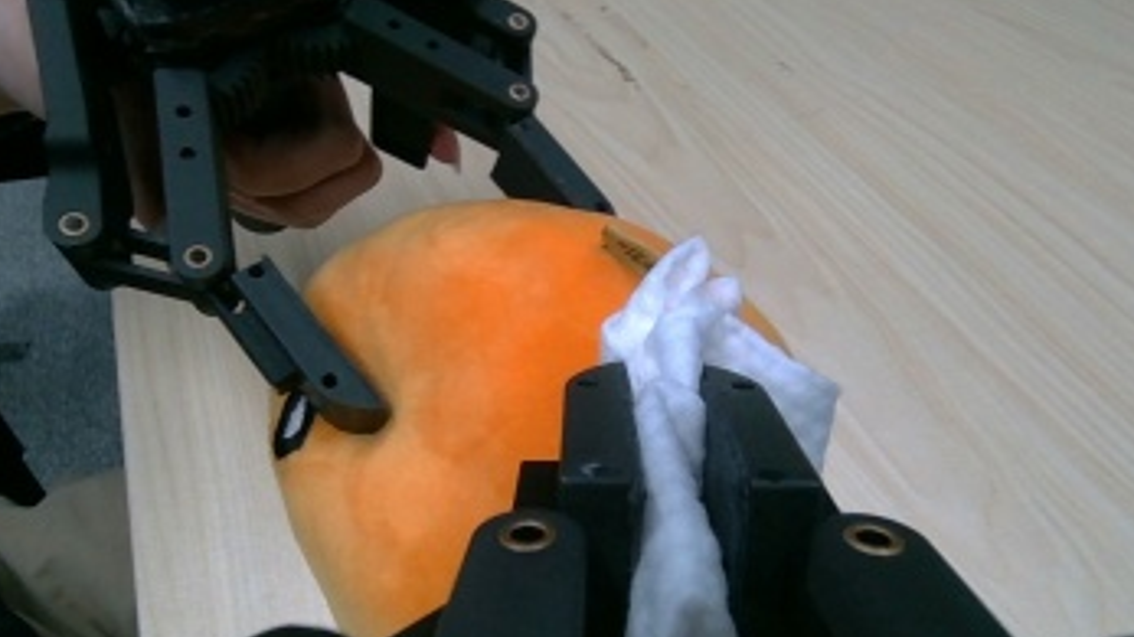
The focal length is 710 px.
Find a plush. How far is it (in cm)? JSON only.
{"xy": [468, 338], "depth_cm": 13.6}
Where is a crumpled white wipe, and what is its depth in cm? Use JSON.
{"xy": [681, 328], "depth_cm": 10.7}
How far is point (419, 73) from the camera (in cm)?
17.0
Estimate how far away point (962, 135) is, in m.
0.34
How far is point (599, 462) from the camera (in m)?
0.07
